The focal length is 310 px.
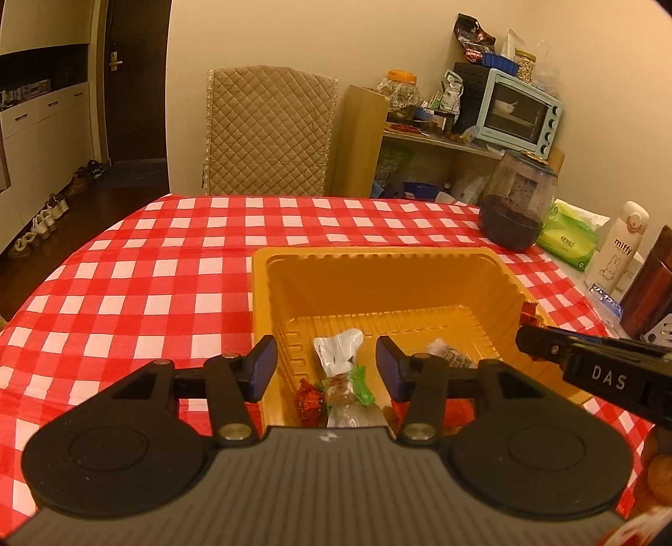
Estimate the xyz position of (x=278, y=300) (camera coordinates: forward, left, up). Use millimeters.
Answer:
(280, 45, -32)

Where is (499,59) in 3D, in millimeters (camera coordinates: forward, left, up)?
(832, -628, 754)

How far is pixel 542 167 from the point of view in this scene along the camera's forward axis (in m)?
0.409

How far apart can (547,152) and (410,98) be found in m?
0.689

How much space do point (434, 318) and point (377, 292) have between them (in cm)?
7.6

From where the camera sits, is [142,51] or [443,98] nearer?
[443,98]

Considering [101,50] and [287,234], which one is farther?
[101,50]

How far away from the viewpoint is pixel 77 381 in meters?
0.190

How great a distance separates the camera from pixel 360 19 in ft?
3.100

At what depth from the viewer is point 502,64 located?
0.840 metres

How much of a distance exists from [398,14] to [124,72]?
2.425 m

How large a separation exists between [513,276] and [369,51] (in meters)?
1.130

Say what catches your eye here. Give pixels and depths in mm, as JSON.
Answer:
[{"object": "green-ended wrapped candy", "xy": [341, 385], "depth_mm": 209}, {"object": "small red-foil sweet", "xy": [308, 398], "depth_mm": 212}, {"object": "orange plastic tray", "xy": [391, 256], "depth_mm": 301}, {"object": "white packet", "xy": [339, 350], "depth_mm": 247}]

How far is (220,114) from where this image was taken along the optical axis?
0.875m

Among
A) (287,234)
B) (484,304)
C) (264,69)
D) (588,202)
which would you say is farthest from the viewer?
(588,202)

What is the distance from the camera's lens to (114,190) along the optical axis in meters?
2.045

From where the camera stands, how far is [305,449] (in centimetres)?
5.5

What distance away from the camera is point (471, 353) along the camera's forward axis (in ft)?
0.956
